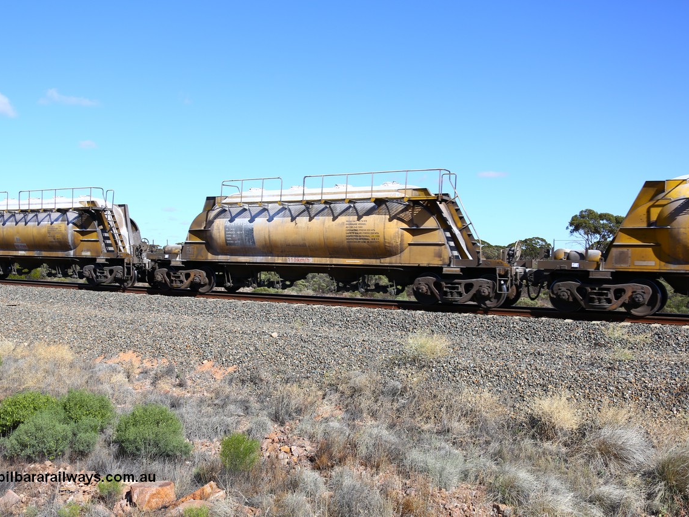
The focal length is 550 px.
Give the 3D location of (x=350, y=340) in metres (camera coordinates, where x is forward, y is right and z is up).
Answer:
(10.59, 0.12, -1.59)

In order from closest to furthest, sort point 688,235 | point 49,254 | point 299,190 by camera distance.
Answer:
point 688,235 → point 299,190 → point 49,254

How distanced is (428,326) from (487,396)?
13.7ft

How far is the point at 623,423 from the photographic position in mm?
6775

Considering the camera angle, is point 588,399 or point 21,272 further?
point 21,272

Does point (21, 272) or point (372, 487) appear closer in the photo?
point (372, 487)

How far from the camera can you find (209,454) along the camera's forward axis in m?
6.54

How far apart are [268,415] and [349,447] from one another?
1765 mm

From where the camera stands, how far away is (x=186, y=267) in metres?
19.6

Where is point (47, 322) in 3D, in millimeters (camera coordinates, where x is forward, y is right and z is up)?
(13182, -7189, -1541)

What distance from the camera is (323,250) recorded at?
16758mm

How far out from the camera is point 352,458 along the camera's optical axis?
637 cm

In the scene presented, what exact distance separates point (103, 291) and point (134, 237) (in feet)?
16.5

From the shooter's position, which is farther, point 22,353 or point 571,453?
point 22,353

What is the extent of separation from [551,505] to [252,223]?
45.6ft

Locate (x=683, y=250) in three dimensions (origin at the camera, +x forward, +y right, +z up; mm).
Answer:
(12648, 7753, 193)

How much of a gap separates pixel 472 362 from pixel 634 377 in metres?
2.30

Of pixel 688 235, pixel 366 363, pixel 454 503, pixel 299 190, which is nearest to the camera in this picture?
pixel 454 503

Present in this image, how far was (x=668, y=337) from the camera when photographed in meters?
10.4

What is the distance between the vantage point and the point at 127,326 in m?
12.6

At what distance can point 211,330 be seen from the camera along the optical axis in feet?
38.5

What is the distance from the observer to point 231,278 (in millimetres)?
19430

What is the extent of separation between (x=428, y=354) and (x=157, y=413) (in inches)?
177
